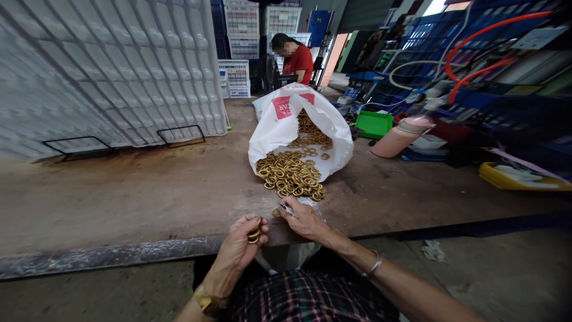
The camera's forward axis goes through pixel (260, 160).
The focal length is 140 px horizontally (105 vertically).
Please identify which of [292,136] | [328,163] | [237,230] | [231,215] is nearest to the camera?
[237,230]

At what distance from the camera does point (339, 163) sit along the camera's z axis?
1.242ft

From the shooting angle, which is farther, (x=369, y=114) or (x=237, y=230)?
(x=369, y=114)

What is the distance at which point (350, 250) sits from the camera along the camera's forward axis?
8.98 inches

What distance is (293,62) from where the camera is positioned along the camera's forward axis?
1.378m

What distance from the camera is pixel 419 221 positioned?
34.0 centimetres

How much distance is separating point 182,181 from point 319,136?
579 mm

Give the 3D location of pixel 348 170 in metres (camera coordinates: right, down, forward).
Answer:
(0.299, 0.047, 0.472)

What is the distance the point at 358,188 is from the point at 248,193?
0.325 metres

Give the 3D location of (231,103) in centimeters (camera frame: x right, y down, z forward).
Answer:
(-20.3, -54.3, 99.1)

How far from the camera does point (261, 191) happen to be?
0.402 m

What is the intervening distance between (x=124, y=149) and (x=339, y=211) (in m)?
0.820

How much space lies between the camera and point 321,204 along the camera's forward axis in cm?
37.6

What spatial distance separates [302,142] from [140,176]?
61.4cm

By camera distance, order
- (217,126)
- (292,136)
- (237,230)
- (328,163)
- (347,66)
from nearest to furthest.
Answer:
(237,230) → (292,136) → (328,163) → (217,126) → (347,66)

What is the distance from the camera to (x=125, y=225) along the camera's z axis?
1.075 feet

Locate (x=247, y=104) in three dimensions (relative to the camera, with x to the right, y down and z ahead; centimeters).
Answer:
(-9.3, -52.4, 97.7)

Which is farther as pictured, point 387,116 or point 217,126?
point 387,116

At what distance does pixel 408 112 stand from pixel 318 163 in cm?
42.5

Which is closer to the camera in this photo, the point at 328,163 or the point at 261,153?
the point at 261,153

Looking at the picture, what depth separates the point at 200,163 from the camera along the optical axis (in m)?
0.497

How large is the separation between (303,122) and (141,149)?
72.0 cm

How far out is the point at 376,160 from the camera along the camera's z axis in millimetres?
517
